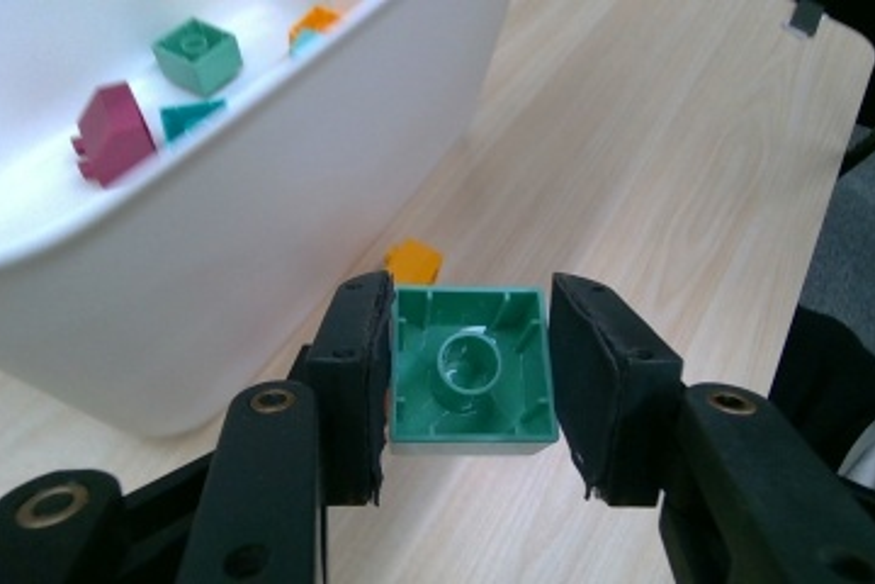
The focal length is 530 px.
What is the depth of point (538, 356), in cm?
9.5
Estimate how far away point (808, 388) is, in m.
0.345
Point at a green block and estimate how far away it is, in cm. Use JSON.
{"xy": [198, 52], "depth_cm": 27.9}
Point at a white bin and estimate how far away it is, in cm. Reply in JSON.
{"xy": [130, 290], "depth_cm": 11.1}
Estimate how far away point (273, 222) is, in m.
0.146
